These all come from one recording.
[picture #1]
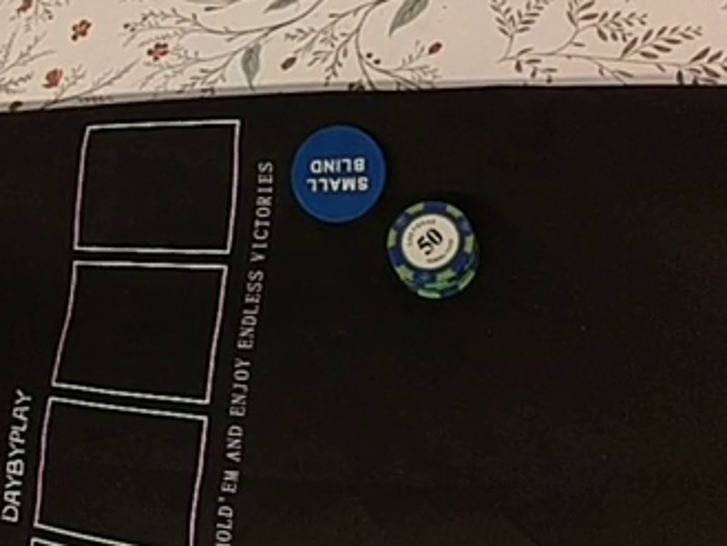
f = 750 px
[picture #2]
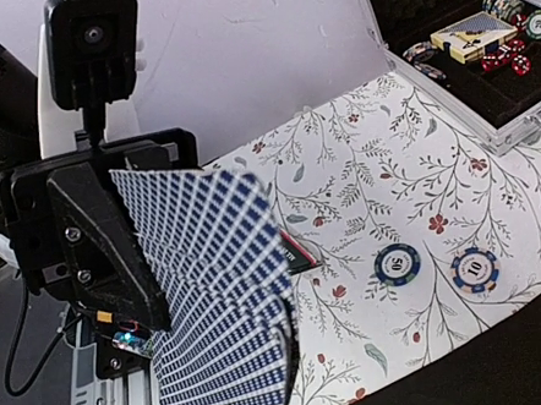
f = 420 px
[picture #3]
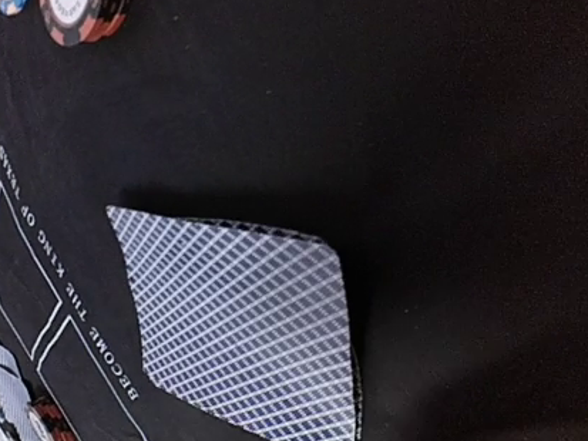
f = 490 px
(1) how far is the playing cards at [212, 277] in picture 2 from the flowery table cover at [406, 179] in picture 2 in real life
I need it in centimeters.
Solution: 33.5 centimetres.
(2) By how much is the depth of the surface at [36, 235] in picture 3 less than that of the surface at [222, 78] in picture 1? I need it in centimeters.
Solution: 23.2 centimetres.
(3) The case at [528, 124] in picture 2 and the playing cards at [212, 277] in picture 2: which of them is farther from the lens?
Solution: The case.
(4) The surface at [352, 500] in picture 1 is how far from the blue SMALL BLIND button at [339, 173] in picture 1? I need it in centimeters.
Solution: 15.7 centimetres.
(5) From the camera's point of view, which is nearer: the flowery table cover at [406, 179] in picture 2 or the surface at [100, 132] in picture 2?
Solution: The surface at [100, 132] in picture 2.
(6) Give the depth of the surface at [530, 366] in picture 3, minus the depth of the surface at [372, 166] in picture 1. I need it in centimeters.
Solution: -29.4 centimetres.
